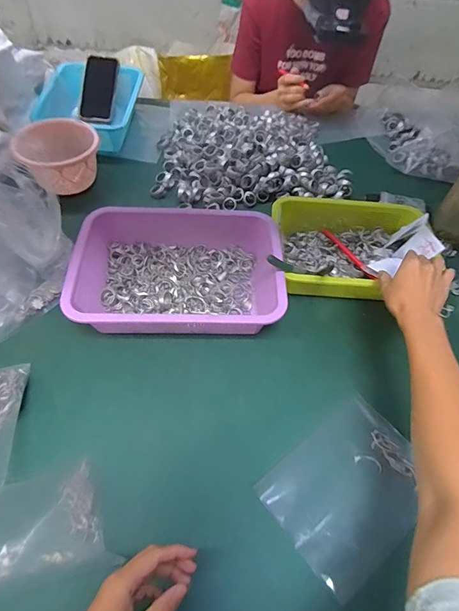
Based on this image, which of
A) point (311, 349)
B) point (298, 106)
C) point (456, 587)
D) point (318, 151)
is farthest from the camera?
point (298, 106)

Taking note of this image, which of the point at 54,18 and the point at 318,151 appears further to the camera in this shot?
the point at 54,18

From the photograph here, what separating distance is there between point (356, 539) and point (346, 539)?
0.012m

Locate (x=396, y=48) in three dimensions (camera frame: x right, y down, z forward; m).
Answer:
(0.741, -1.138, 1.730)

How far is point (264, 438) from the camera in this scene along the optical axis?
496 millimetres

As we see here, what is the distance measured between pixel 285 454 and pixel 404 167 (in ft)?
2.287

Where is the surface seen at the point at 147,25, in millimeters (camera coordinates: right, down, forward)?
(-343, -1180, 1683)

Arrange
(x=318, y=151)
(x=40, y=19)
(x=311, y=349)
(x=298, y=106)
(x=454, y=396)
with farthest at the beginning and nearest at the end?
(x=40, y=19)
(x=298, y=106)
(x=318, y=151)
(x=311, y=349)
(x=454, y=396)

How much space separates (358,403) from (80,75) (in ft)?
3.085

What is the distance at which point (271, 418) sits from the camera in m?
0.511

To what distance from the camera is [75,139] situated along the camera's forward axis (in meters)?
0.722

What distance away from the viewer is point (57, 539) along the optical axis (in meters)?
0.407

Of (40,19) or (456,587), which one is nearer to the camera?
(456,587)

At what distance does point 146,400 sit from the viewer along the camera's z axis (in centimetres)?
51.9

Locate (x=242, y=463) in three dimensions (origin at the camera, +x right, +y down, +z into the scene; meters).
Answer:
(0.017, 0.200, 0.480)

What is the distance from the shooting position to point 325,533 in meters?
0.424

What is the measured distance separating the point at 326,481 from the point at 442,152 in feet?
2.552

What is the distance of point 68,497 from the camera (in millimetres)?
429

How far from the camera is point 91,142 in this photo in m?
0.730

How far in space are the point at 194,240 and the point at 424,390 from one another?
0.437m

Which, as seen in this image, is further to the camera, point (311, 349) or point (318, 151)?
point (318, 151)

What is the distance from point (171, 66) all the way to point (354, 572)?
1.514 metres

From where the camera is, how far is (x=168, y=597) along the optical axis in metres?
0.319
